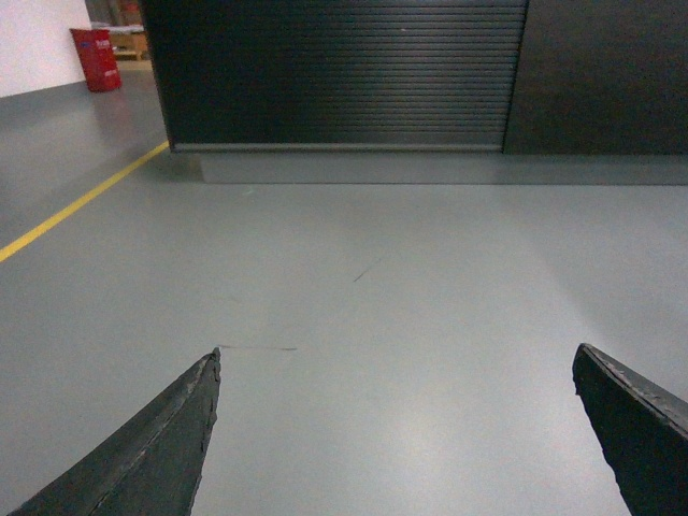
- farther one between pixel column 653, row 435 and pixel column 402, row 97: pixel column 402, row 97
- farther one between the checkout near column 344, row 70 and pixel column 421, row 485: the checkout near column 344, row 70
- pixel column 348, row 38 observed depth: 1.54 m
- the checkout near column 344, row 70–pixel column 356, row 70 distance: 0.04 m
- pixel column 369, row 105 depth estimate: 1.65 m
- distance camera to pixel column 356, row 70: 1.59 m
